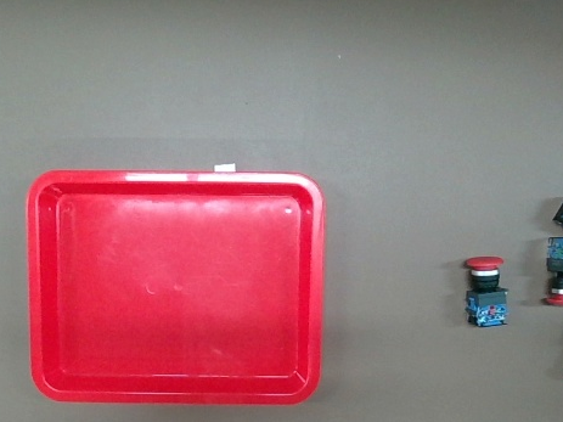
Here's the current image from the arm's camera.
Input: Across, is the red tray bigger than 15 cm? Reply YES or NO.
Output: YES
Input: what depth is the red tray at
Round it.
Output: ~56 cm
